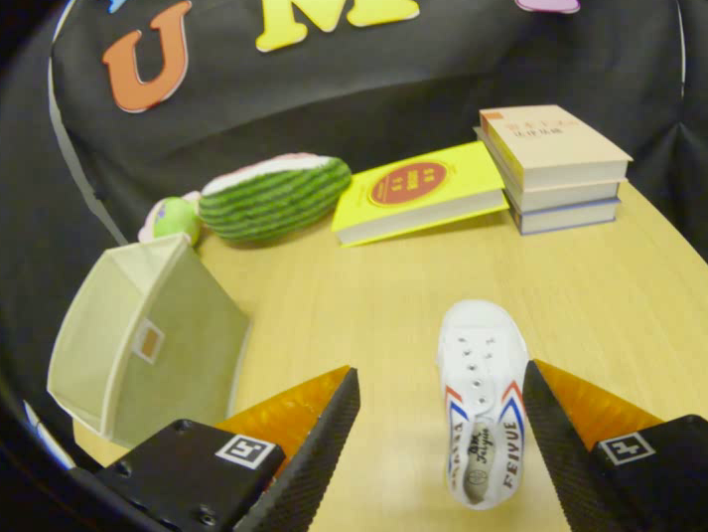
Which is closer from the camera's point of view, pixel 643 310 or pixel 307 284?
pixel 643 310

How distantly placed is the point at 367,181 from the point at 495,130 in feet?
0.791

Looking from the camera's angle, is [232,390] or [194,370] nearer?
[194,370]

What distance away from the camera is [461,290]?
370 millimetres

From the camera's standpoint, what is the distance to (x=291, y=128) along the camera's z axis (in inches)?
26.61

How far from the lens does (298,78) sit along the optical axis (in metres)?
0.588

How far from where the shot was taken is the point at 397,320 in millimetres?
362

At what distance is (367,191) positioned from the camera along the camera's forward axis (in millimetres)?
518

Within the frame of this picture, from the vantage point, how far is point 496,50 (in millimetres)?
481

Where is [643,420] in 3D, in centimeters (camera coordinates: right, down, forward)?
(9.2, 6.7, 6.2)

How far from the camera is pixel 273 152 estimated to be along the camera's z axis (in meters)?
0.724

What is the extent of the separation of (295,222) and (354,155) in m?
0.296

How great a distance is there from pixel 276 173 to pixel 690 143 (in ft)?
3.381

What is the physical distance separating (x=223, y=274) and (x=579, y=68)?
0.896 m

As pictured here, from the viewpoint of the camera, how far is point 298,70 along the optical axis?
0.574m

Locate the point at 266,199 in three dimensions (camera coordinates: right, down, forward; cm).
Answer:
(-14.5, -11.7, 49.2)
